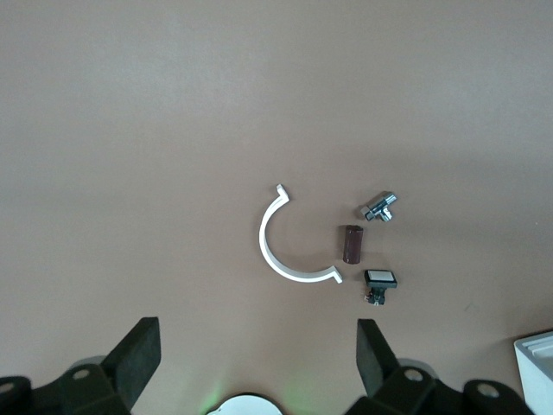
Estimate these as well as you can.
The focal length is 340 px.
After spinning the image a full circle, would the small metal fitting at 377,209 lie left or right of centre? right
With y measured upward from the image's bottom edge, is the y of the small metal fitting at 377,209 greater than the y of the white curved clip at 331,272? yes
With a dark bar growing down from the image's top, would the small metal fitting at 377,209 stay uncovered longer than the white curved clip at 331,272? no
